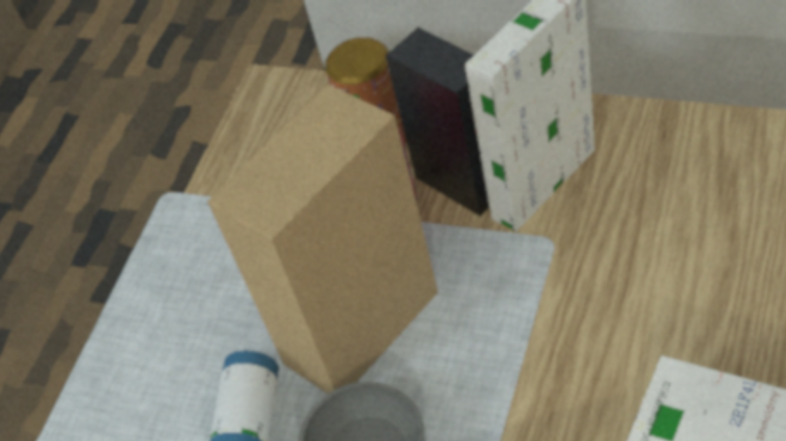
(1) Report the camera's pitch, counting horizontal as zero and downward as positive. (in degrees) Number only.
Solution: 49
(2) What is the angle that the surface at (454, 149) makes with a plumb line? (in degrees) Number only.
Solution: 0
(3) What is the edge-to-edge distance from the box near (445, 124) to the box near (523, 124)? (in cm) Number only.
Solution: 1.0
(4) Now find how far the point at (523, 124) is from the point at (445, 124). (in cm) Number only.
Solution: 7.4
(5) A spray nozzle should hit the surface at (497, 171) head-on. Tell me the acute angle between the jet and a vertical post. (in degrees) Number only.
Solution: 90
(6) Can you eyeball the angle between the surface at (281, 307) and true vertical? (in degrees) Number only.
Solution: 0
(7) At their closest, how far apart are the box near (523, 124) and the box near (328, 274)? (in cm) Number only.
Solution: 9.9
